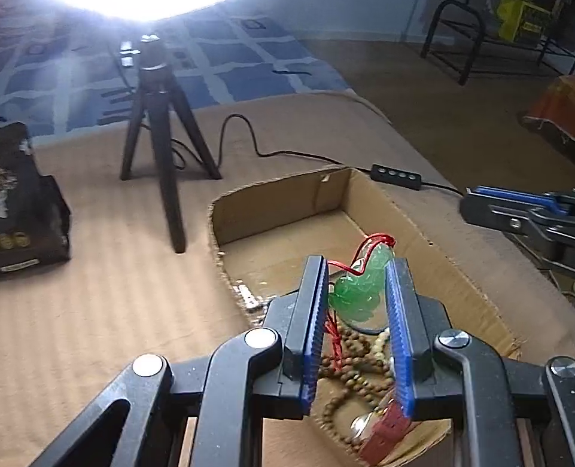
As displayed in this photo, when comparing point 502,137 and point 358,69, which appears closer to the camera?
point 502,137

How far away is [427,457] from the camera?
249mm

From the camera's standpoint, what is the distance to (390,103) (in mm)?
1348

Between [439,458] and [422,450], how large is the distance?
7.8cm

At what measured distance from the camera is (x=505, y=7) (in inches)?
59.34

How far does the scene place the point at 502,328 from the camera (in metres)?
0.268

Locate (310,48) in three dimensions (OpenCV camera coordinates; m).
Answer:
(0.087, -0.881, 1.606)

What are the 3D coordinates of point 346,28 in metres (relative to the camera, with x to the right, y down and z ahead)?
(0.286, -1.080, 1.717)

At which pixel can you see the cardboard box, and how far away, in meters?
(286, 198), 0.375 meters

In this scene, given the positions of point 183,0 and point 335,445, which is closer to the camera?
point 335,445

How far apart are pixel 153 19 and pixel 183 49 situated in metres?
0.529

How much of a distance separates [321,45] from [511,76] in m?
1.257

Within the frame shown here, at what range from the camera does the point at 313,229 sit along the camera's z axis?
1.303 ft

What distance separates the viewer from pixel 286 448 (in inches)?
9.90

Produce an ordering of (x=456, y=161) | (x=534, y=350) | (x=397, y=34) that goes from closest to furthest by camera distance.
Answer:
(x=534, y=350) → (x=456, y=161) → (x=397, y=34)

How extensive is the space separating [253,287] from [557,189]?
1303mm

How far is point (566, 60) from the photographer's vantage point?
2.176 m

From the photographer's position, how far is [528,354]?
313mm
